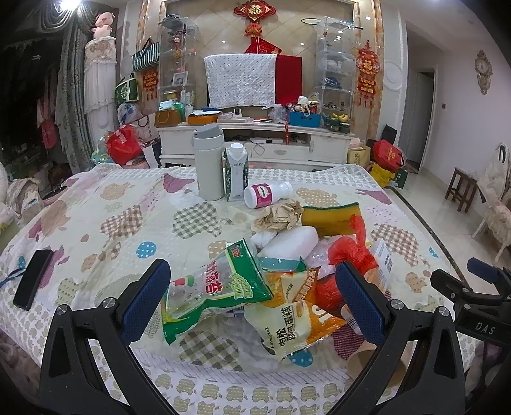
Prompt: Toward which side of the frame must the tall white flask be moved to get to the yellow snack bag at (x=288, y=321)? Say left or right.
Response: right

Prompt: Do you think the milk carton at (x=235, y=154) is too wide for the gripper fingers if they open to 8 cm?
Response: nope

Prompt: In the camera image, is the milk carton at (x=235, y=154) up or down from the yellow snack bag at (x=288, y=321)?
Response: up

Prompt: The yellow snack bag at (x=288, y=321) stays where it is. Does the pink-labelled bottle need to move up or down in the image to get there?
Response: down

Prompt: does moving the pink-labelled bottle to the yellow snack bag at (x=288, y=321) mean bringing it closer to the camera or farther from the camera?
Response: closer

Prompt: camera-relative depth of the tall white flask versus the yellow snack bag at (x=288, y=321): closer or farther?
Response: farther

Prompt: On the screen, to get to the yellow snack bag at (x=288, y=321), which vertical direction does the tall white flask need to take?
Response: down

